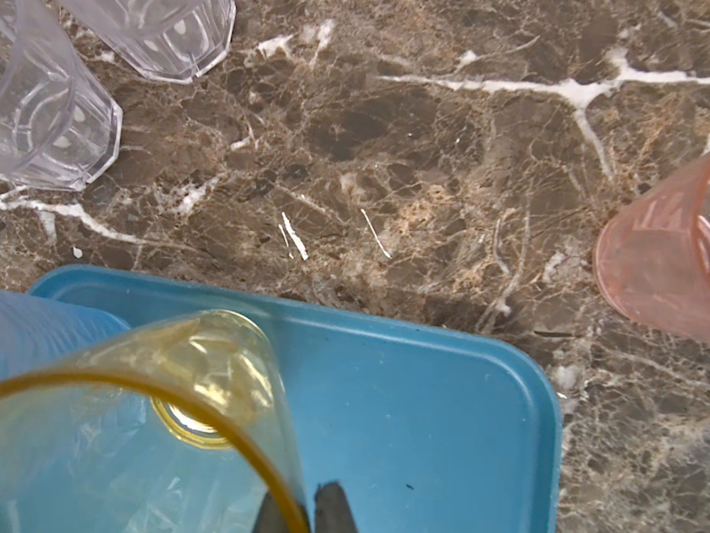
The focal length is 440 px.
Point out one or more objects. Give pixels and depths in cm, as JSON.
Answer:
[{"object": "tray", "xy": [425, 415], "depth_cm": 21.7}, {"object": "worktop", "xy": [425, 104], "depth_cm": 23.8}]

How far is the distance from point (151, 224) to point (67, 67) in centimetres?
8.0

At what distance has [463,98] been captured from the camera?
0.784ft

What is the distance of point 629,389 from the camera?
0.742ft

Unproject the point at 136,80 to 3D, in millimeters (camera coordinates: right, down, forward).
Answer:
(-124, -98, 237)

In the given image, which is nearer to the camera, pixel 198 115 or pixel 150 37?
pixel 150 37

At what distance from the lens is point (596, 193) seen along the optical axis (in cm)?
23.5

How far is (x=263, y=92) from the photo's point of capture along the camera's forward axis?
0.778 ft

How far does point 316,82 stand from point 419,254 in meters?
0.10

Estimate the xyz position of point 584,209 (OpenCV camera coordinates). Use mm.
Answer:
(112, -27, 234)

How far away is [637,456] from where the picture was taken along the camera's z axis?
0.22 metres

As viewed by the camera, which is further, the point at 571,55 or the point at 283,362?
the point at 571,55

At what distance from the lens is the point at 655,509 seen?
0.22 meters

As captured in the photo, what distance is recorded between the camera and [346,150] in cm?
23.5

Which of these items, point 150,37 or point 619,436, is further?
point 619,436

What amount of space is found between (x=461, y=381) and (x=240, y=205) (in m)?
0.14

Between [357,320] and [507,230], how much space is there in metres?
0.09

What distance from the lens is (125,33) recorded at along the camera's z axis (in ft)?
0.61
